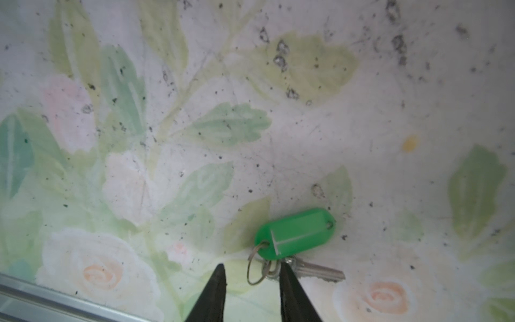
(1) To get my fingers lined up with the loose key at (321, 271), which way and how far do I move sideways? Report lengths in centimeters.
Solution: 4.6 cm right
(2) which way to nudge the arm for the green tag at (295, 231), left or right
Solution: right
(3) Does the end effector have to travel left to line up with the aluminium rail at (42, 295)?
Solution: yes
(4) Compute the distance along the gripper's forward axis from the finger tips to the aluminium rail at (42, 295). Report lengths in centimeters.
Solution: approx. 2.4 cm
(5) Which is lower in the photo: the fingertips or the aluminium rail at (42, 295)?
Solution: the aluminium rail at (42, 295)
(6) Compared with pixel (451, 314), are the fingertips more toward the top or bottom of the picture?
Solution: top
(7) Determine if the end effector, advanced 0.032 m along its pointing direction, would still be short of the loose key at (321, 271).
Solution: no
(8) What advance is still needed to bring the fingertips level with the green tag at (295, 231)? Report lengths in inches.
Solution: approx. 0.6 in
